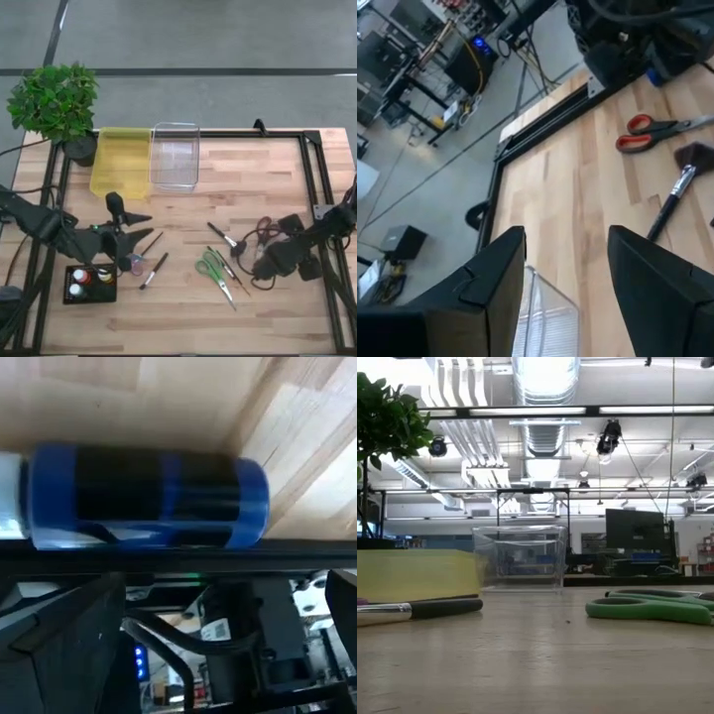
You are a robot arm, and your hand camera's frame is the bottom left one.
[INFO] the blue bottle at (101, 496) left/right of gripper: left
